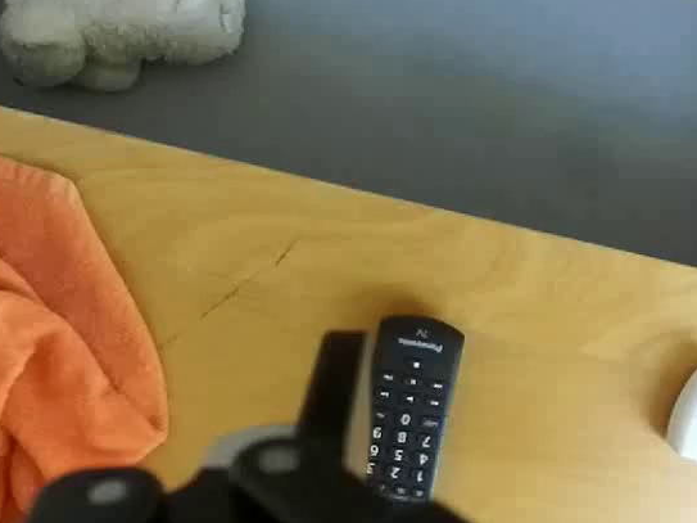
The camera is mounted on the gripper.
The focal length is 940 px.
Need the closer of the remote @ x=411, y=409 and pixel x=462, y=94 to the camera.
The remote @ x=411, y=409.

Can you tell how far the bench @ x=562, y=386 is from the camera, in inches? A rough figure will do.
22 inches.

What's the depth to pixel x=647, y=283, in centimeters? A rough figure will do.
56 centimeters.

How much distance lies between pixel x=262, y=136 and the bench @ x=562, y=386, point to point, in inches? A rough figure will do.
13 inches.

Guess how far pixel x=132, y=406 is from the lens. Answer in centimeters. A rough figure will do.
54 centimeters.

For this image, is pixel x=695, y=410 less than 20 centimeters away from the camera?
No.

